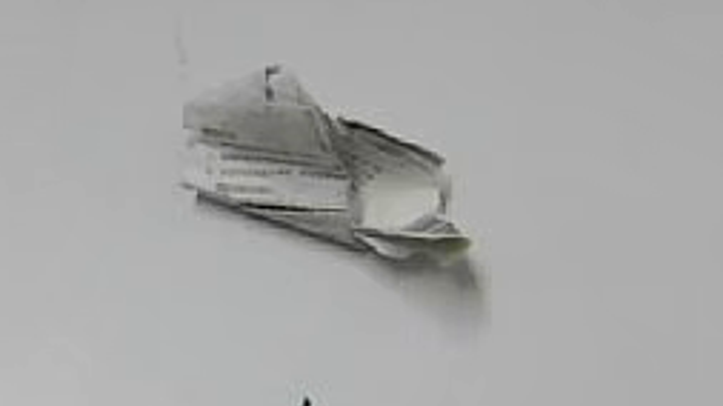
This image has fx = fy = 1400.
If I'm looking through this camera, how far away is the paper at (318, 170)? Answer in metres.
0.384 m
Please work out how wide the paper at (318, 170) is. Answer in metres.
0.034 m
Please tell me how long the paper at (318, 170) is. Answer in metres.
0.078 m
